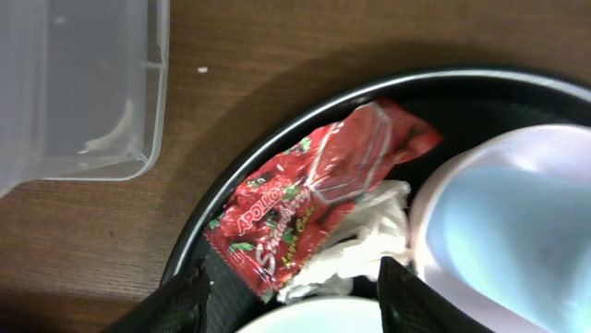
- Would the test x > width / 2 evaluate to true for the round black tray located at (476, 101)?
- Yes.
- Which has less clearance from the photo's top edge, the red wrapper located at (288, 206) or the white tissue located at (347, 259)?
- The red wrapper.
